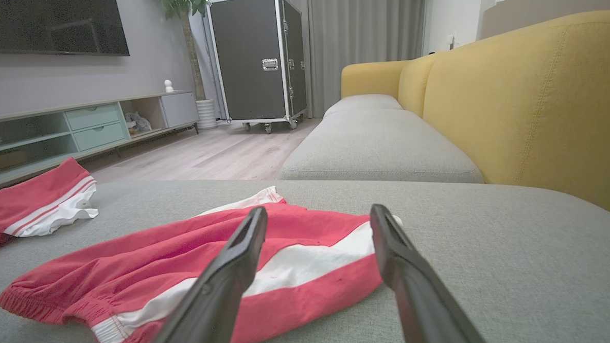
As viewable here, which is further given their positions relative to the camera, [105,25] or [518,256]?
[105,25]

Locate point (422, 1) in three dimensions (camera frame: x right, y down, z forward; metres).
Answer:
(1.438, -2.078, 3.165)

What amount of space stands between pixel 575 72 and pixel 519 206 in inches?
13.49

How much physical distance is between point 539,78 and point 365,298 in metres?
0.613

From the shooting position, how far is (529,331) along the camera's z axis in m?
0.181

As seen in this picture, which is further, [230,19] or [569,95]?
[230,19]

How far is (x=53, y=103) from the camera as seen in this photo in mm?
2056

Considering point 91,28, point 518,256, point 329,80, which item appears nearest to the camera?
point 518,256

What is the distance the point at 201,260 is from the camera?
24.5cm

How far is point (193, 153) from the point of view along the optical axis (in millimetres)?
2359

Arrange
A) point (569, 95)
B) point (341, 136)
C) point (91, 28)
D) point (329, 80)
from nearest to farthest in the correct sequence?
1. point (569, 95)
2. point (341, 136)
3. point (91, 28)
4. point (329, 80)

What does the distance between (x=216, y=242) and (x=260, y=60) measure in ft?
8.906

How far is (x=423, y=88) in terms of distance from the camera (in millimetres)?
1595

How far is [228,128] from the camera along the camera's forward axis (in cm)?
337.6

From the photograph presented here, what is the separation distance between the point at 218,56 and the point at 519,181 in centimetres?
285.4

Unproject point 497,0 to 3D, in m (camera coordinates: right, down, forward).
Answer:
(1.085, -0.973, 1.424)

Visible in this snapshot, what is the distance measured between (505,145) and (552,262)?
1.482 ft

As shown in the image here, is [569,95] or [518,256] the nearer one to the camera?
[518,256]

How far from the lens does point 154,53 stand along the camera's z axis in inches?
118.10

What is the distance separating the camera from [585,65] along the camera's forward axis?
0.462m

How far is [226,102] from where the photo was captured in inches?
113.99

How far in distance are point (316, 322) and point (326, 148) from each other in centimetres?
63.4

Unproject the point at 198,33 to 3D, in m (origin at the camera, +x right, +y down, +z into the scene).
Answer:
(-1.431, -1.852, 3.601)
